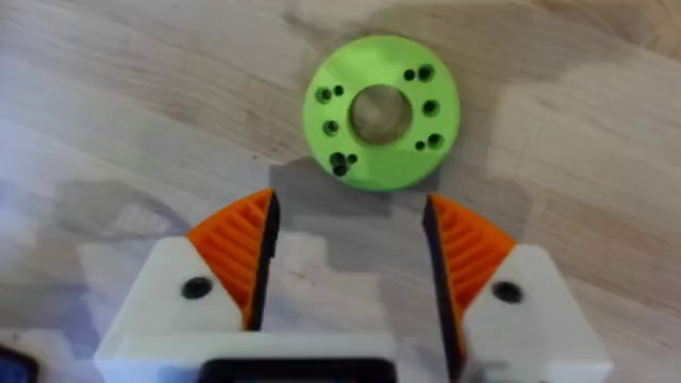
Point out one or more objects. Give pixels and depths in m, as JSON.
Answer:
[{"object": "lime-green disc", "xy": [380, 112], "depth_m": 0.238}]

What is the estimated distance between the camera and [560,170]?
0.787ft

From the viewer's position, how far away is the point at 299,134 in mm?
249

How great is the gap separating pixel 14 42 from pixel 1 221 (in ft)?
0.429

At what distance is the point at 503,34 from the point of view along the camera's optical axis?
8.78 inches

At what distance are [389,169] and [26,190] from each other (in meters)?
0.259

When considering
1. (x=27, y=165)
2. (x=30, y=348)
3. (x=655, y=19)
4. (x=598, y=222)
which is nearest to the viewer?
(x=655, y=19)

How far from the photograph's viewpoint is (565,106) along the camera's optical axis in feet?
0.754

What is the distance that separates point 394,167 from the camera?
0.751 ft

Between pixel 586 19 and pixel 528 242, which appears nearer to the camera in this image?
pixel 586 19

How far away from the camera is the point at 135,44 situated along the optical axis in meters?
0.244

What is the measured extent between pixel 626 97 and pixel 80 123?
1.126 feet

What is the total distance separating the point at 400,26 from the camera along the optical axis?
227mm

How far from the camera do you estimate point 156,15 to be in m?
0.238

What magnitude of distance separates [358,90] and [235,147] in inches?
3.59

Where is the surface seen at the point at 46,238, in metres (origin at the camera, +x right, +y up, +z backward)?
(-0.220, -0.039, -0.286)

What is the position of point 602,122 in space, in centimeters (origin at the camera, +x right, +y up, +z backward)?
(15.3, 3.8, -23.0)

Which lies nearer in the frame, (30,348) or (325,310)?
(325,310)
